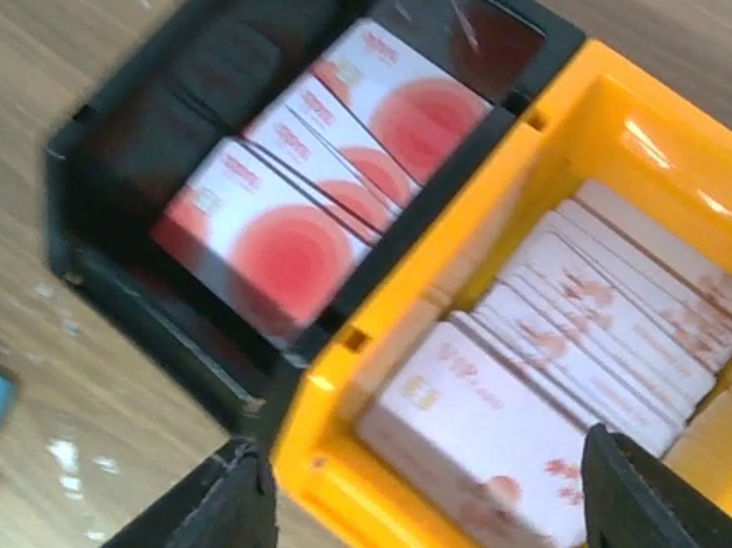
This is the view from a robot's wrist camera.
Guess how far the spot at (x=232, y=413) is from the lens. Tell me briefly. Estimated at 23.9 cm.
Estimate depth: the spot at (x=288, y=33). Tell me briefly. I'd estimate 27.5 cm.
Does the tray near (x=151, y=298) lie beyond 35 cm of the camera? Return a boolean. False
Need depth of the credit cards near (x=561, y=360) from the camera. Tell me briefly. That's 25.2 cm.
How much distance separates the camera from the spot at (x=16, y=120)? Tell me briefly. It's roughly 32.4 cm from the lens.
